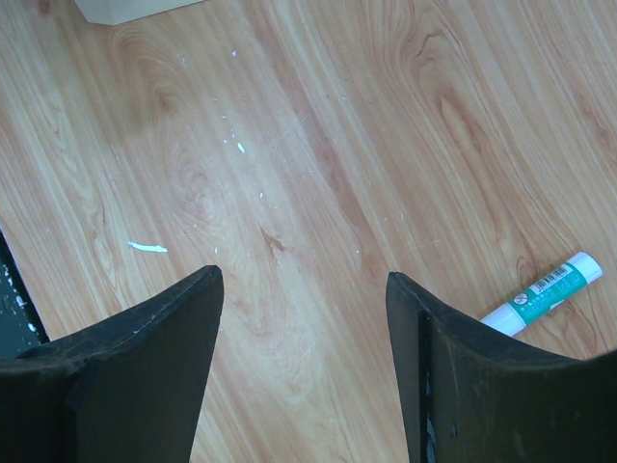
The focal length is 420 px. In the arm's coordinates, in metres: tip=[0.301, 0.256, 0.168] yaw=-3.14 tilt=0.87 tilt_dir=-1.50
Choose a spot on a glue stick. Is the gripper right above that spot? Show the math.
Glue stick: at (579, 272)
Going straight down, the gripper lands at: (331, 252)
Gap right in the picture ≈ 0.163 m
Gap up in the picture ≈ -0.012 m
Picture right, in the arm's axes = (cos(yaw), sin(yaw)) = (cos(-3.14), sin(-3.14)) = (-1.000, -0.002)
Picture up, in the arm's axes = (-sin(yaw), cos(yaw)) = (0.002, -1.000)
Move = gap right × picture right + gap up × picture up = 0.163 × (-1.000, -0.002) + (-0.012) × (0.002, -1.000) = (-0.163, 0.012) m
Target = tip + move = (0.301, 0.256) + (-0.163, 0.012) = (0.138, 0.268) m
Distance to move = √((-0.163)² + 0.012²) = 0.163 m
Lined up (within 0.02 m)? 0.163 ≥ 0.02, so no
